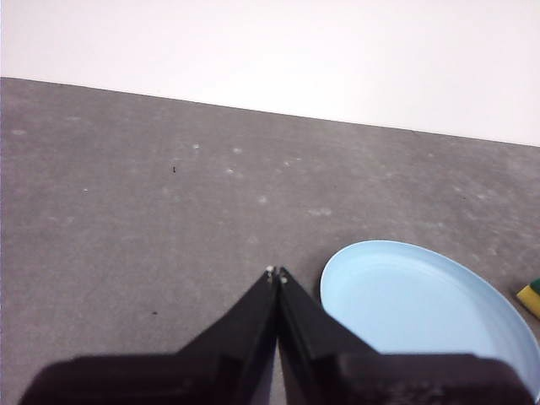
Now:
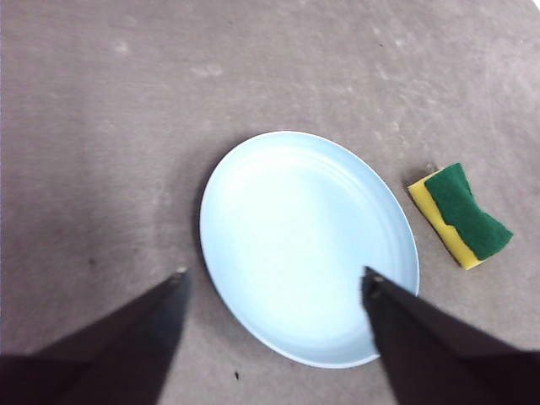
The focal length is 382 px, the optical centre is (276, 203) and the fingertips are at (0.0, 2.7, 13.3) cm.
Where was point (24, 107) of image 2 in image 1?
[203, 228]
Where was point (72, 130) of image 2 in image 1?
[231, 241]
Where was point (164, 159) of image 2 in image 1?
[292, 260]
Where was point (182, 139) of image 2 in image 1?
[304, 249]
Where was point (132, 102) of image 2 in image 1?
[269, 227]
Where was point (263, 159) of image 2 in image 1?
[366, 262]
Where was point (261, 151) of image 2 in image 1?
[365, 256]
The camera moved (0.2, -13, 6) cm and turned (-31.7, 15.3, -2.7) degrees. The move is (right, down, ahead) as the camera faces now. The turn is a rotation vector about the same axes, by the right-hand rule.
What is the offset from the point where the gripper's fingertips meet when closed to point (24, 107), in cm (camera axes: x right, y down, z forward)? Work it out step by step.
Same point in image 1: (203, 228)
Lens distortion: small
With the camera's turn undone = (203, 228) rotated by (31.7, -15.3, 2.7) degrees = (71, -18)
Disparity in y = -18 - 107 = -125 px
Pixels from centre = -18 - 203 = -221 px
Depth = (focal length × move down - pixels from centre × move ahead) / disparity = (382 × (-13) - (-221) × 6) / (-125) = (-4966 - (-1326)) / (-125) = -3640 / (-125) = 29.1 cm
Right of the camera ≈ -19.0 cm
Down from the camera ≈ -7.3 cm
From the fingertips = (right, down, depth) - fingertips = (-19.0, -7.3, 29.1) - (0.0, 2.7, 13.3) = (-19.0, -10.0, 15.8) cm
If I closed now, would that point be between the fingertips? no
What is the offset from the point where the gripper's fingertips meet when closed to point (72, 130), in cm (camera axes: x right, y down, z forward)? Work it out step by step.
Same point in image 1: (231, 241)
Lens distortion: small
With the camera's turn undone = (231, 241) rotated by (31.7, -15.3, 2.7) degrees = (110, 4)
Disparity in y = 4 - 130 = -126 px
Pixels from centre = 4 - 203 = -199 px
Depth = (focal length × move down - pixels from centre × move ahead) / disparity = (382 × (-13) - (-199) × 6) / (-126) = (-4966 - (-1194)) / (-126) = -3772 / (-126) = 29.9 cm
Right of the camera = (x - centre x) × depth / focal length = (72 - 276) × 29.9 / 382 = -16.0 cm
Down from the camera = (y - centre y) × depth / focal length = (130 - 203) × 29.9 / 382 = -5.7 cm
From the fingertips = (right, down, depth) - fingertips = (-16.0, -5.7, 29.9) - (0.0, 2.7, 13.3) = (-16.0, -8.4, 16.6) cm
If I closed now, would that point be between the fingertips? no
